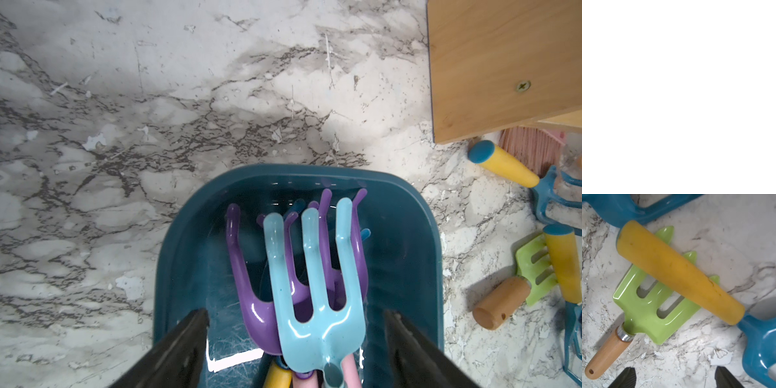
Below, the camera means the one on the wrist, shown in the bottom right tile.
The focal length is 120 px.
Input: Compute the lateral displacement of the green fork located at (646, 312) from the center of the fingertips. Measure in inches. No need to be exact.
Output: Just about 1 inch left.
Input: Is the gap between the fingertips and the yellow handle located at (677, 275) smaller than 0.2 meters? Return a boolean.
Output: True
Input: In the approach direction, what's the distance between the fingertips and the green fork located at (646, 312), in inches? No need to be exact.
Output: I'd say 2 inches.
